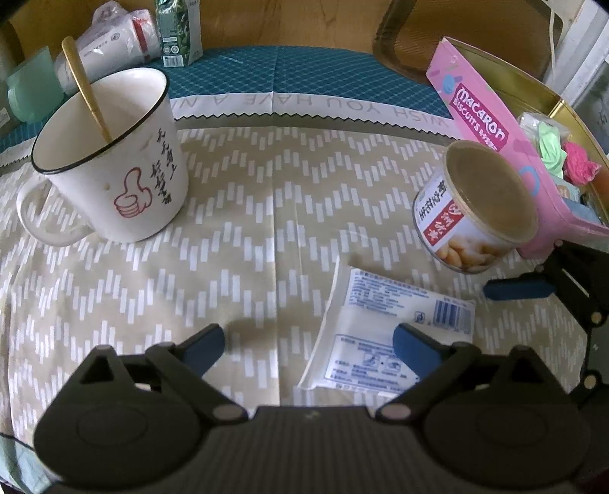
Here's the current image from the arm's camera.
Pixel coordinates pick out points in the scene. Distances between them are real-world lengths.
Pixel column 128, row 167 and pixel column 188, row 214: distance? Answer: 2.8 inches
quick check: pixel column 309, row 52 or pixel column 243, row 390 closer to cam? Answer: pixel column 243, row 390
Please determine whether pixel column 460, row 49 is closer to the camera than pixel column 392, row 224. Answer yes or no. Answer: no
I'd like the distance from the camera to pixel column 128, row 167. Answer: 4.5 inches
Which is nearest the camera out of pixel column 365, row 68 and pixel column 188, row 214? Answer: pixel column 188, row 214
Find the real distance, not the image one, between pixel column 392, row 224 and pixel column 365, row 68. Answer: 10.2 inches
